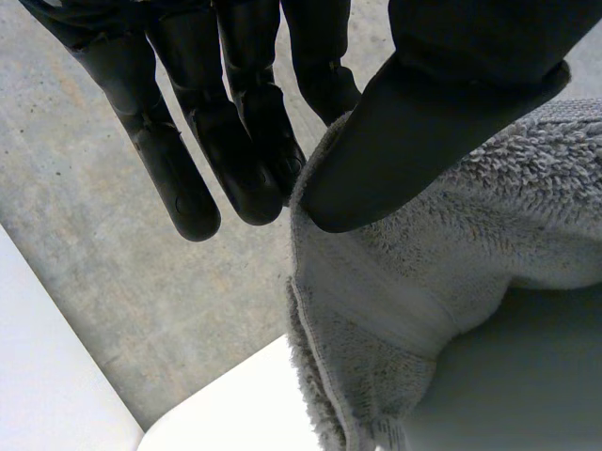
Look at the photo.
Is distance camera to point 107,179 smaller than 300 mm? No.
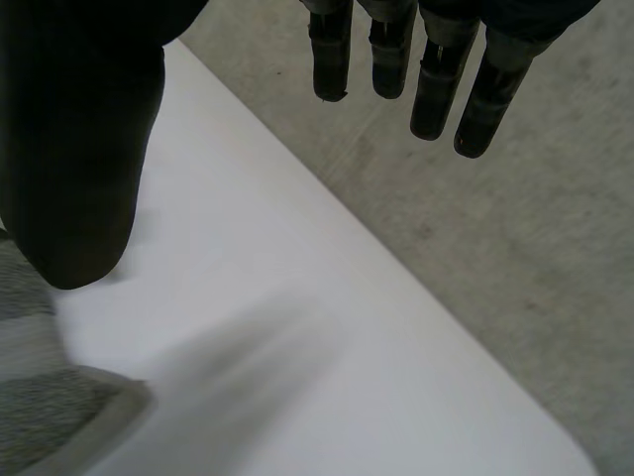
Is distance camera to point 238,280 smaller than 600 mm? Yes.
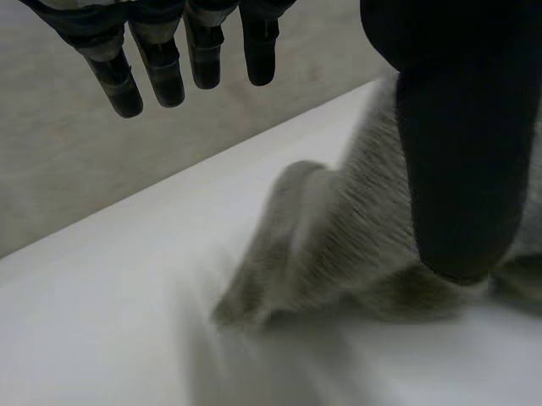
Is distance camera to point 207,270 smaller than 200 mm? No.
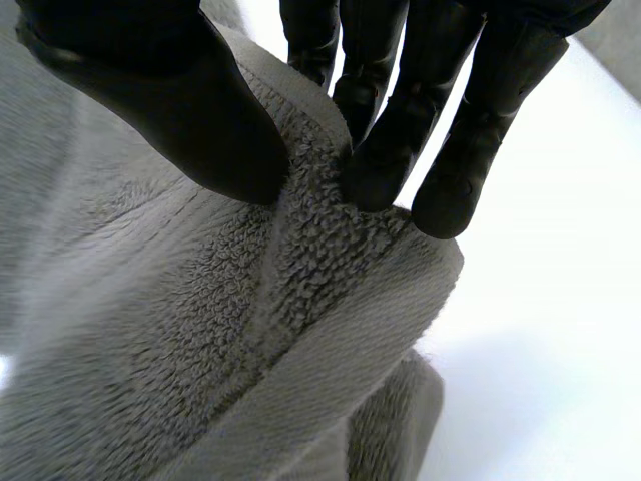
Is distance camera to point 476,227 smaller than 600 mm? Yes.
